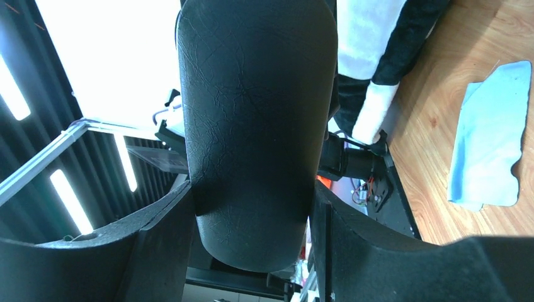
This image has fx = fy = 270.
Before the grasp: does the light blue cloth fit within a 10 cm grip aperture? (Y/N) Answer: Y
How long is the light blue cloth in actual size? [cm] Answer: ~14.2 cm
